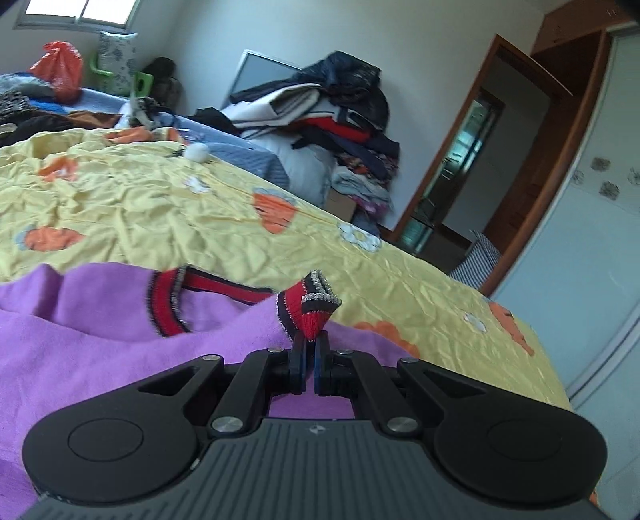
Of the two, point (486, 420) and point (283, 156), which is closest to the camera?
Answer: Point (486, 420) and point (283, 156) differ in depth, and the closer of them is point (486, 420).
between point (353, 185) and point (116, 320) which is further from camera
Answer: Between point (353, 185) and point (116, 320), the greater distance from the camera belongs to point (353, 185).
Looking at this photo, would you say point (377, 254) is nearer to the camera than point (504, 59)? True or false?
Answer: true
Estimate how far from the lens point (479, 280) is. Give it in centimetres.
Answer: The depth of point (479, 280) is 150 centimeters.
What's the distance between point (116, 320) and point (504, 59)? Give it in centimetres.
Answer: The distance separating point (116, 320) and point (504, 59) is roughly 299 centimeters.
I need the actual distance from point (486, 420) to point (353, 185), not the on-screen one. Give it in centimetres.
Answer: The segment joining point (486, 420) and point (353, 185) has a length of 195 centimeters.
How far is point (377, 254) to point (479, 280)? Give it in centimetres.
Answer: The distance from point (377, 254) to point (479, 280) is 122 centimeters.
